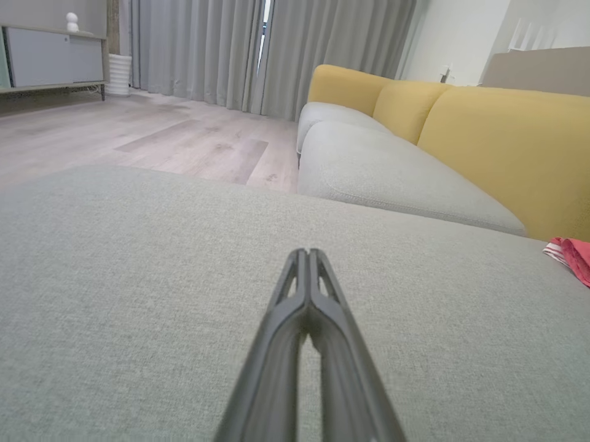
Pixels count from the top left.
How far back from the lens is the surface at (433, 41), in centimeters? Depth: 250.6 cm.
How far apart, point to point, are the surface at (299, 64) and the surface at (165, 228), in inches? Approximately 141.3 in.
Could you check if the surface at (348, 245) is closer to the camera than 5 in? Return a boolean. false
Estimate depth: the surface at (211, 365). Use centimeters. 18.9 cm, roughly.
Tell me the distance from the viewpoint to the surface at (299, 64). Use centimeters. Depth: 343.2 cm.
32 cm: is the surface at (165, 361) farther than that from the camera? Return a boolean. false
